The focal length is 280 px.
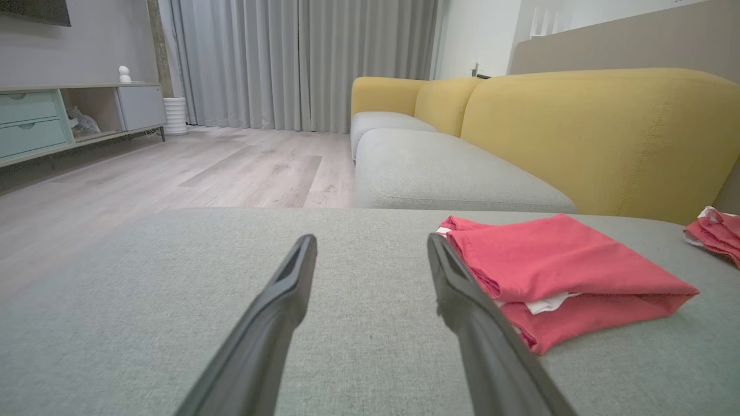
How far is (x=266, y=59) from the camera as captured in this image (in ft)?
10.596

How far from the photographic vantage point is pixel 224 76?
10.718 feet

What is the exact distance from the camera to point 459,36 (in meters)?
2.480

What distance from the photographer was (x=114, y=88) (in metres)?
1.916

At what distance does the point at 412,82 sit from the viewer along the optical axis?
2.678 metres

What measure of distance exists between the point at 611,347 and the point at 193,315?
1.146ft

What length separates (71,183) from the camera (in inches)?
58.21

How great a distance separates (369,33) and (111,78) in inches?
99.58

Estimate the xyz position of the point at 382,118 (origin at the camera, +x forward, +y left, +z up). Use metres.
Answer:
(2.068, -0.091, 0.747)

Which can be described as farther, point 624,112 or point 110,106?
point 110,106

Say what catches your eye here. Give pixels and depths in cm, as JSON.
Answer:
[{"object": "garment", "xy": [555, 259], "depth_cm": 26.4}]

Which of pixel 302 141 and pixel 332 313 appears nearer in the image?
pixel 332 313

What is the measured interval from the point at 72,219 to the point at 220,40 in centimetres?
289.1

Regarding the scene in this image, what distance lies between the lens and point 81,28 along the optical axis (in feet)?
6.265

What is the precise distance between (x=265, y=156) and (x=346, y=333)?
7.452 feet

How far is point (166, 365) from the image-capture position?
0.192m

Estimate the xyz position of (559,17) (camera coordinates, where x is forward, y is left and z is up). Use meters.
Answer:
(1.568, -1.100, 1.180)
